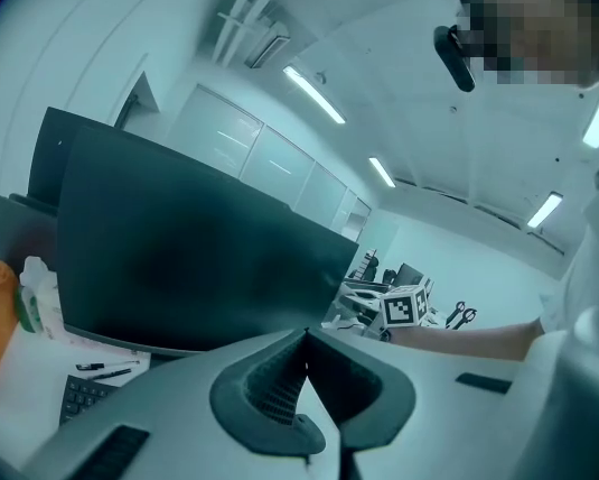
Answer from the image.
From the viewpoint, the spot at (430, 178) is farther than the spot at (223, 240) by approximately 3.41 meters.
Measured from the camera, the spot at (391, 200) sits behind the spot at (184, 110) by 3.00 meters.
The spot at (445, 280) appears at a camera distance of 3.38 meters.
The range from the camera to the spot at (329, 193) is 3.74 meters.
